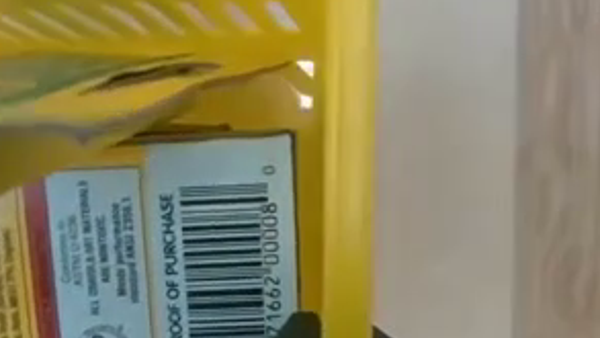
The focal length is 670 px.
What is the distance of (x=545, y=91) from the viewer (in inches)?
8.63

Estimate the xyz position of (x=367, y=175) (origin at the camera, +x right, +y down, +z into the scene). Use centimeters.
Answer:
(0.7, 0.1, 7.0)

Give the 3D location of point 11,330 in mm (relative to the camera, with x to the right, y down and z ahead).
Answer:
(-65, 36, 142)

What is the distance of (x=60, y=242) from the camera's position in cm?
13.9

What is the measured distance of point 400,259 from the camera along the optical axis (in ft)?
0.746

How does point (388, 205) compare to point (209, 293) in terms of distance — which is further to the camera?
point (388, 205)

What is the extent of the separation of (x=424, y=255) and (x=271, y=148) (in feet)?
0.357

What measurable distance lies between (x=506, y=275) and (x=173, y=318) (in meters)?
0.127

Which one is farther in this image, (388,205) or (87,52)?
(388,205)

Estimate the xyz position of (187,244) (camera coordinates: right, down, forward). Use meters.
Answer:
(-0.024, 0.016, 0.137)

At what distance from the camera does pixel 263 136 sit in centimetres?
13.5

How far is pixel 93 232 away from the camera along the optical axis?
0.454 ft

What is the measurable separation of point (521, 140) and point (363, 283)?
16.6 cm

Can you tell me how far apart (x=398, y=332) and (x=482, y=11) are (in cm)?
11.0

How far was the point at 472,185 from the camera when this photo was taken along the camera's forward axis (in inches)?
8.79

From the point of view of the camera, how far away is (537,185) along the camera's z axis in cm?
22.0

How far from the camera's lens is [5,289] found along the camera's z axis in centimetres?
14.2

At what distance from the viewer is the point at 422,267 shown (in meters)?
0.226

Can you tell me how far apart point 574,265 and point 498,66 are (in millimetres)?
69
